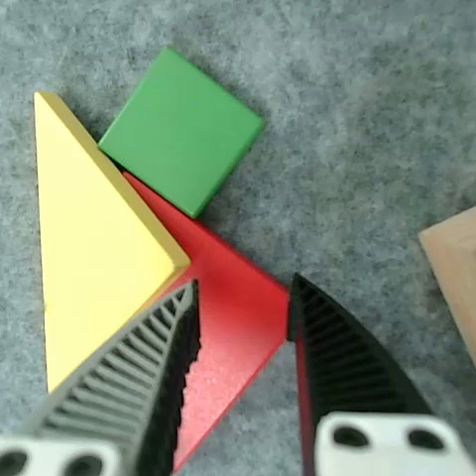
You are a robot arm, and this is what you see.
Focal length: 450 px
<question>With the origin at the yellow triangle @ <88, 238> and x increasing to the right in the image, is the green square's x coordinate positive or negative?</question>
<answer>positive</answer>
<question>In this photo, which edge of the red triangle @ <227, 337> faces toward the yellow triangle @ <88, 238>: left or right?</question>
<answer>left</answer>
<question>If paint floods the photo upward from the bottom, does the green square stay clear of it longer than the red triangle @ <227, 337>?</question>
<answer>yes</answer>
